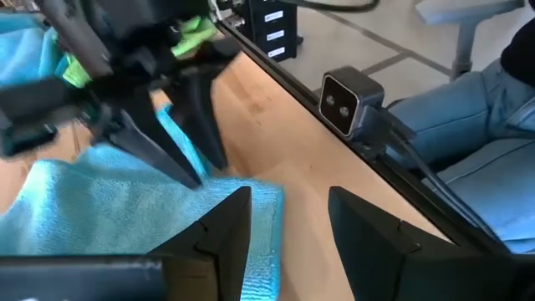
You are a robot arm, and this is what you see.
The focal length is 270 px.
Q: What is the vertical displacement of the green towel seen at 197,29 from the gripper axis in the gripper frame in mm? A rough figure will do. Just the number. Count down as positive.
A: -71
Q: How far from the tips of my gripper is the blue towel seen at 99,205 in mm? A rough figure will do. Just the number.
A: 168
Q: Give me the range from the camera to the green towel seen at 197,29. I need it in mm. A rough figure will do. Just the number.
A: 179
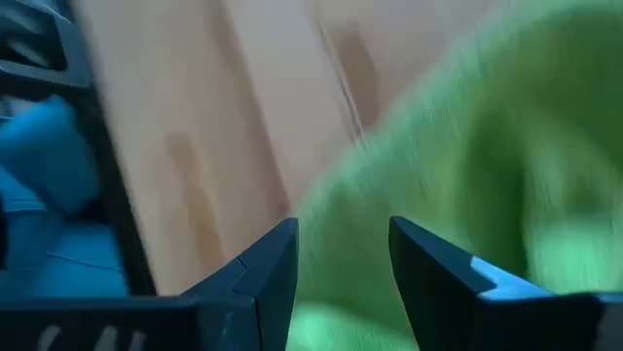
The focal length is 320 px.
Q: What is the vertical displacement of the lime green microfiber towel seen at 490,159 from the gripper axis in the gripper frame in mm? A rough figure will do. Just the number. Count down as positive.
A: -19
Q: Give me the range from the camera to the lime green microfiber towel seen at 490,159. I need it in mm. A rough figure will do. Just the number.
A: 122
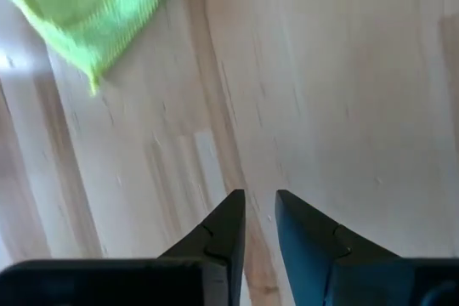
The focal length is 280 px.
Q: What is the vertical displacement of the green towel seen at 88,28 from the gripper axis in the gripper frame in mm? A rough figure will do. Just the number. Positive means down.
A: -68
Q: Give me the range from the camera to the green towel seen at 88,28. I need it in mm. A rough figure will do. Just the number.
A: 131
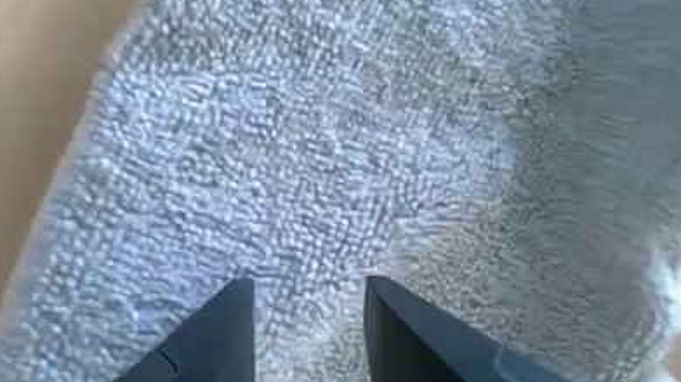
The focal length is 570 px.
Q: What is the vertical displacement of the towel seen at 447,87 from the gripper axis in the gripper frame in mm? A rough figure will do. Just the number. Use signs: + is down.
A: -34
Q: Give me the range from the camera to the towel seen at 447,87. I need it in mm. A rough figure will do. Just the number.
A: 140
